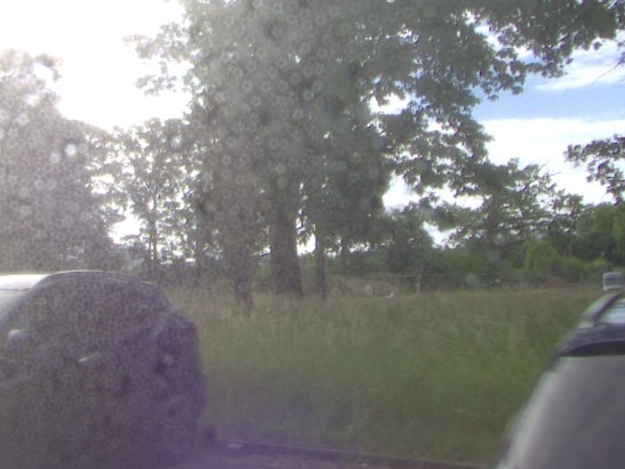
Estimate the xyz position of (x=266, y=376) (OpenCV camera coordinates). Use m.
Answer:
(-0.48, 1.40, 8.54)

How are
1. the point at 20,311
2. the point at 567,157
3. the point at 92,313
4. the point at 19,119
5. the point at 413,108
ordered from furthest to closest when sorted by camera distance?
1. the point at 19,119
2. the point at 413,108
3. the point at 567,157
4. the point at 92,313
5. the point at 20,311

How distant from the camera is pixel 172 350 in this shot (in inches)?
263

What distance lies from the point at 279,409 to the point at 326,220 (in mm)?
24830

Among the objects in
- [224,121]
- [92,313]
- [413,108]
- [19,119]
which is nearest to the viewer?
[92,313]

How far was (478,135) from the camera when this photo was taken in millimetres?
29652

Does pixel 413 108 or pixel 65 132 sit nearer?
pixel 413 108

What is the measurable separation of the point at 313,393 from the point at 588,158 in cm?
1484

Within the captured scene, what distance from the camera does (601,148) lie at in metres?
20.7

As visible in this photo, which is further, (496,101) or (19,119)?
(19,119)

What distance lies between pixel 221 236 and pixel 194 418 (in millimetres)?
22020

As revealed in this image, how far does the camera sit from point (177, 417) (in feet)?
22.0

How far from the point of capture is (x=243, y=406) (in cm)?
793

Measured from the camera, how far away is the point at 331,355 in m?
8.53

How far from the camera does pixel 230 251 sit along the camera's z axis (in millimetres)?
24770

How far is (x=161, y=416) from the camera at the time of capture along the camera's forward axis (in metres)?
6.45

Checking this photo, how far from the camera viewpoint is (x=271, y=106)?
23882 mm

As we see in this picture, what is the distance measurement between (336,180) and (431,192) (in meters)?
4.33

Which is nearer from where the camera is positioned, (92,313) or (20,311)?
(20,311)

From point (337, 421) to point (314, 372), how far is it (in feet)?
3.88

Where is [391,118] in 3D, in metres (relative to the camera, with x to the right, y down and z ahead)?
(2.57, -3.80, 30.05)

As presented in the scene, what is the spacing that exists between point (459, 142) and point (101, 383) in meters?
23.7

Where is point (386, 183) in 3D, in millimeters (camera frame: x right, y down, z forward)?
(2771, -1907, 34212)
